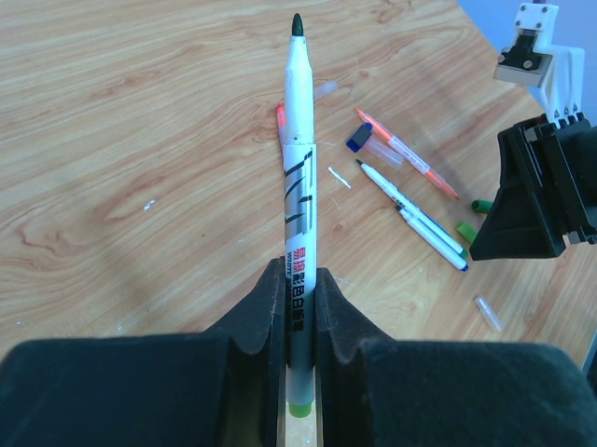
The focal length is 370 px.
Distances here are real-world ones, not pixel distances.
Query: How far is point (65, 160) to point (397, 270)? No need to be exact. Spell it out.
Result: Twenty-six centimetres.
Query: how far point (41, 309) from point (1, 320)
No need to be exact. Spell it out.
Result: Two centimetres.
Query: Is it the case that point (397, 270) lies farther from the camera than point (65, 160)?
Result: Yes.
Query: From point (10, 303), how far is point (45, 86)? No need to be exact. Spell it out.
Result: Fourteen centimetres.
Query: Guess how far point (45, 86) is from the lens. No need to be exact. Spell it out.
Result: Twenty-four centimetres.
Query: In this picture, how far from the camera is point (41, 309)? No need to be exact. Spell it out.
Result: Twenty centimetres.
